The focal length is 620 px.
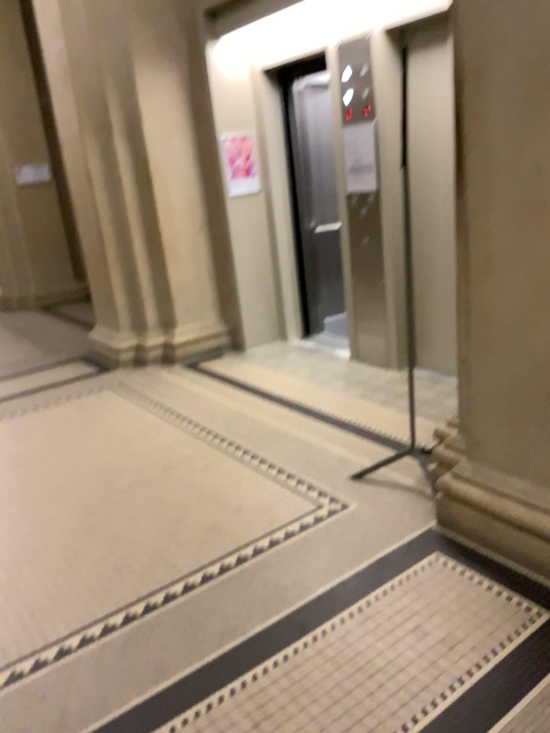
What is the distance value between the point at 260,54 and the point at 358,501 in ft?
11.8

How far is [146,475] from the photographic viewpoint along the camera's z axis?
122 inches

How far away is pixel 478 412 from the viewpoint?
2.44 metres

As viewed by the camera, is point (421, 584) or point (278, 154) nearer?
point (421, 584)

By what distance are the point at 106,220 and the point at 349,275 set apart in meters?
2.04

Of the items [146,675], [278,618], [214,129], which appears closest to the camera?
[146,675]

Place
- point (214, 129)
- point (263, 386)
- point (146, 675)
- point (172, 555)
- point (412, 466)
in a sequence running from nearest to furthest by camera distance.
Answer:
point (146, 675) → point (172, 555) → point (412, 466) → point (263, 386) → point (214, 129)

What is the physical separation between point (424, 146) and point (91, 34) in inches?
106

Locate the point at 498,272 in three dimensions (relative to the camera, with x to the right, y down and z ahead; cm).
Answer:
(78, -30, 214)

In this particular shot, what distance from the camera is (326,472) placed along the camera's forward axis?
9.62 ft

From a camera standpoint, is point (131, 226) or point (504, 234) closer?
point (504, 234)

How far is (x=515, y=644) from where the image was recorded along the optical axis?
183 centimetres

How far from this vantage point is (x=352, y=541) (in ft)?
7.87

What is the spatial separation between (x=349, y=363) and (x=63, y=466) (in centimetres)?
206

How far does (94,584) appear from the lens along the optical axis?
2.30m

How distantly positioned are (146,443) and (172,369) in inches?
51.7

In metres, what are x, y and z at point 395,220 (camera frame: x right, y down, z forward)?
(0.78, -0.89, 3.95)

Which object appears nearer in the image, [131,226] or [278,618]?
[278,618]

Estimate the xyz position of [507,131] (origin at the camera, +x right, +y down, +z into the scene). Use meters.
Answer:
(0.74, -0.72, 1.95)

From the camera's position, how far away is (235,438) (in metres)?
3.39

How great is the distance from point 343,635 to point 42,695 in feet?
3.02

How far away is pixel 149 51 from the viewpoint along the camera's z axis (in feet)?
15.1

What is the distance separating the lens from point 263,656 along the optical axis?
6.20 feet
